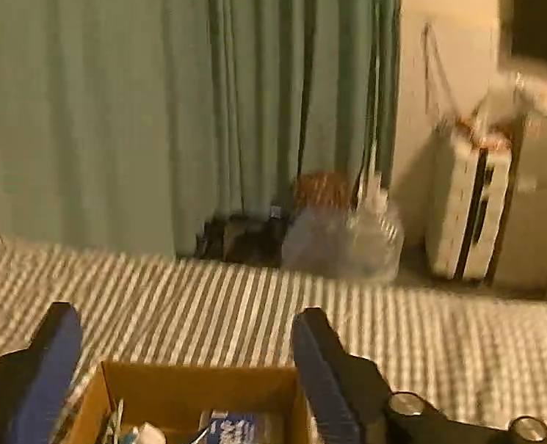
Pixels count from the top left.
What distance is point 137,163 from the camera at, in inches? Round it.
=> Approximately 59 in.
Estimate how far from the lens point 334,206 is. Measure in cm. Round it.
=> Approximately 230 cm.
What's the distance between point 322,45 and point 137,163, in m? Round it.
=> Approximately 1.20 m.
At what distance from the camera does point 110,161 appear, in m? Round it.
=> Approximately 1.33 m.
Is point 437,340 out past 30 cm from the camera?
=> Yes.
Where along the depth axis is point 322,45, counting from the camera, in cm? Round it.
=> Approximately 216 cm.
